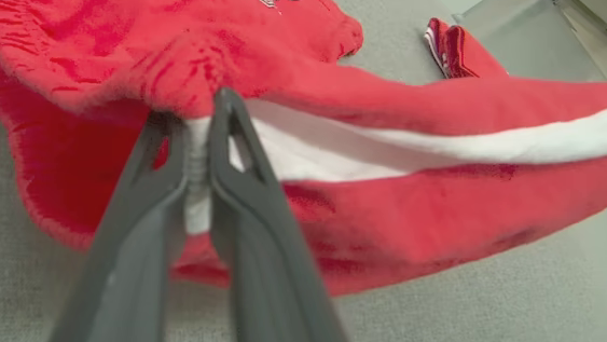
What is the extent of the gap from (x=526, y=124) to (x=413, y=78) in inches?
11.44

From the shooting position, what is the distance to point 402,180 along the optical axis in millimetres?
160

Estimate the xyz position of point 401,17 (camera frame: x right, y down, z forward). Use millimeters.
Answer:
(98, -154, 542)

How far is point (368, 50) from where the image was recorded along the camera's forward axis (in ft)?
1.423

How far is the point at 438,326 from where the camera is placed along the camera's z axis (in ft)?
1.135

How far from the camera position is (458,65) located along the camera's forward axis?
0.513 m

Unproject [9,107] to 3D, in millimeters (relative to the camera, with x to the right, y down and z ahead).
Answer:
(-100, -20, 165)

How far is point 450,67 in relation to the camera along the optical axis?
52.2cm

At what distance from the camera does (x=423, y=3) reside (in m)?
0.627

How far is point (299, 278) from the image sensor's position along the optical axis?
0.071m

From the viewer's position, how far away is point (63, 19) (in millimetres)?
182

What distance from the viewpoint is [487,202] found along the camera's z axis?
0.189 m

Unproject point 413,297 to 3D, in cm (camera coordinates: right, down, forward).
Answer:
(5.9, 6.9, 33.5)
